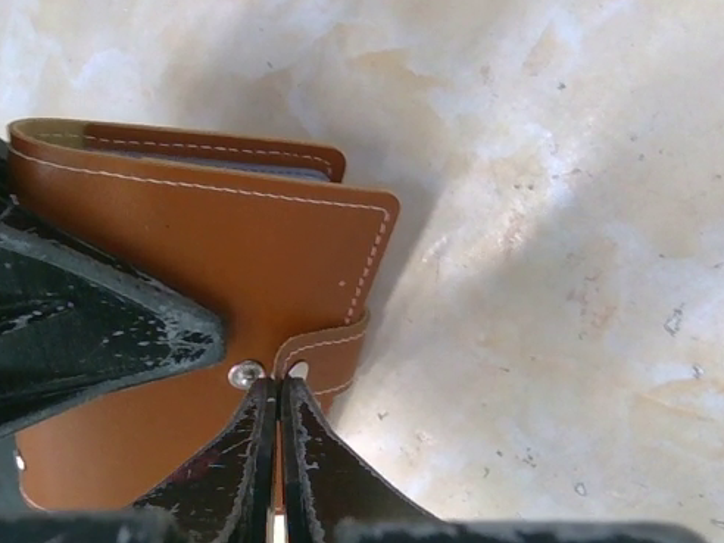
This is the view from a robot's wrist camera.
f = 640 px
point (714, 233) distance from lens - 13.9 cm
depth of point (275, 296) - 14.2 cm
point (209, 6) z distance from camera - 17.8 cm
